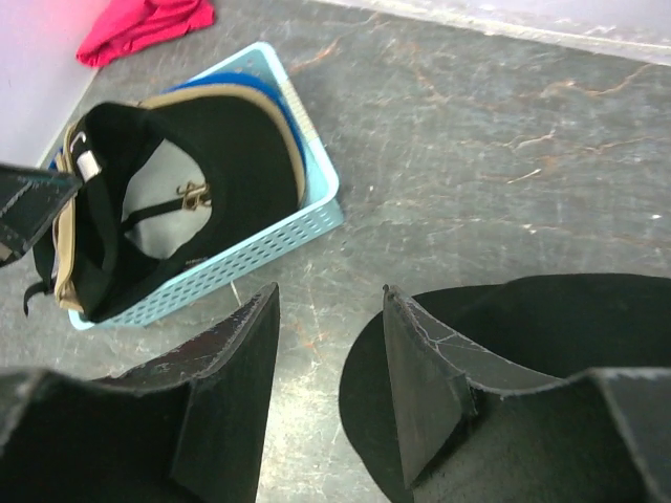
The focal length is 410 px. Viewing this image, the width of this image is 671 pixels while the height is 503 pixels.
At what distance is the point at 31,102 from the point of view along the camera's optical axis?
0.61 metres

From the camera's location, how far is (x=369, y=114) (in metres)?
0.47

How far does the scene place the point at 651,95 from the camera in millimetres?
401

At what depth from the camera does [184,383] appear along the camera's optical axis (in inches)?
2.44

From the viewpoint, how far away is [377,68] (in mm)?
488

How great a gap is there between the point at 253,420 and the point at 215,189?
0.38m

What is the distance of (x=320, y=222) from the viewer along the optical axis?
16.16 inches

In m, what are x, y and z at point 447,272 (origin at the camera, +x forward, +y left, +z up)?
(0.404, -0.110, -0.020)

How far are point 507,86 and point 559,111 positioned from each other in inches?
2.37

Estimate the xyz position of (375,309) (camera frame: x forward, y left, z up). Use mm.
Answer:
(411, -41, -57)

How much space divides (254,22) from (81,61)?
0.27 metres

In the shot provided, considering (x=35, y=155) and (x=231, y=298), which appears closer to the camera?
(x=231, y=298)

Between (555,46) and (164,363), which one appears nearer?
(164,363)

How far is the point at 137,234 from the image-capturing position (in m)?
0.45

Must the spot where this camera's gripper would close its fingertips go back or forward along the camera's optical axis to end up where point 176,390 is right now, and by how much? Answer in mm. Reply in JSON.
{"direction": "back", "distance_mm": 94}

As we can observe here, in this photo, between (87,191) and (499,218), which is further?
(499,218)

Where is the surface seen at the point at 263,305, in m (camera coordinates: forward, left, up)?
(0.119, 0.021, -0.015)

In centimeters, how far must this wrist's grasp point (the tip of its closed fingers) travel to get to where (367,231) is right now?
29.1

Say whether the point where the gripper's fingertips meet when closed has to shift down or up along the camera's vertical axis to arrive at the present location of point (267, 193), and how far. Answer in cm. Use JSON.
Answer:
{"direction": "up", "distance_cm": 8.1}

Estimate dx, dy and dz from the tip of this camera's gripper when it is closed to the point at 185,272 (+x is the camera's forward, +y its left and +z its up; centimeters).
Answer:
(22.9, 13.7, -0.2)

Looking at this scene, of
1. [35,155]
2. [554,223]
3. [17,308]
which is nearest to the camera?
[554,223]

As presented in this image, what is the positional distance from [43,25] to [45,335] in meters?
0.45

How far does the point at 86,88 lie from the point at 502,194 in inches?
23.95

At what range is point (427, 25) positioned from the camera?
487mm

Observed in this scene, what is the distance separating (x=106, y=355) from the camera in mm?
473

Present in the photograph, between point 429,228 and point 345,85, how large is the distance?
8.24 inches

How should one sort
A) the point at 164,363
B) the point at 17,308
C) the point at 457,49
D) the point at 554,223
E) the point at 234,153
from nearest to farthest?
the point at 164,363, the point at 554,223, the point at 234,153, the point at 457,49, the point at 17,308
